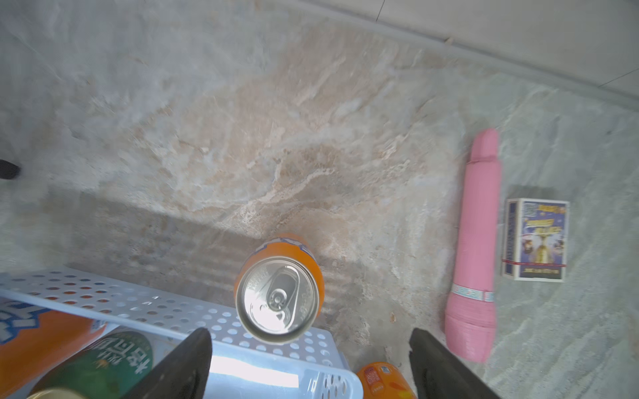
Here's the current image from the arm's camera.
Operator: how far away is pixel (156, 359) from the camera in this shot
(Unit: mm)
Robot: 196
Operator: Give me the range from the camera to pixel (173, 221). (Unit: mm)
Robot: 259
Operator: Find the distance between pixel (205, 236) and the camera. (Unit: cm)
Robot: 26.0
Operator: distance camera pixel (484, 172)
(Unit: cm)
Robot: 24.3
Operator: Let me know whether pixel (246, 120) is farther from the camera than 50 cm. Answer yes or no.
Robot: No.
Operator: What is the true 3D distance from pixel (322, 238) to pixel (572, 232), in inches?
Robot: 12.3
